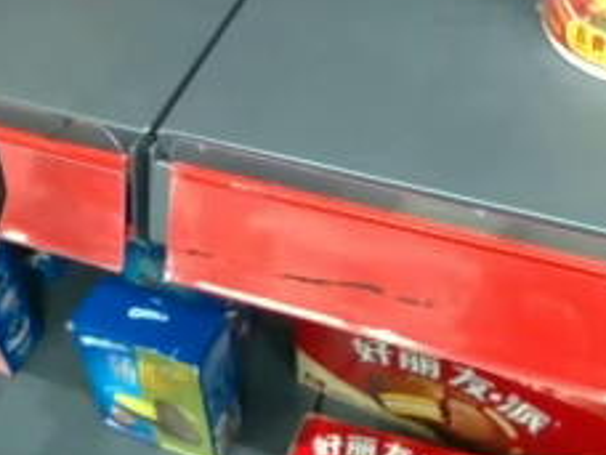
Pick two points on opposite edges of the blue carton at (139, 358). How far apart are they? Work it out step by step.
True size: about 13.4 cm
Opposite edges: (72, 336), (241, 392)
Apparent size = sqrt((241 - 72)^2 + (392 - 336)^2) = 178 px
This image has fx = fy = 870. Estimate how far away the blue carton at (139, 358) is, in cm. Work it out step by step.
Distance = focal length * true size / apparent size = 870 * 13.4 / 178 = 65.5 cm
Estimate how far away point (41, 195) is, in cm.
30.4
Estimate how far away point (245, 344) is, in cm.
68.1
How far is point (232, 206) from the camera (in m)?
0.277
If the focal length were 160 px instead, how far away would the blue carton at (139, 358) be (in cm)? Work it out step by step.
Distance = focal length * true size / apparent size = 160 * 13.4 / 178 = 12.0 cm
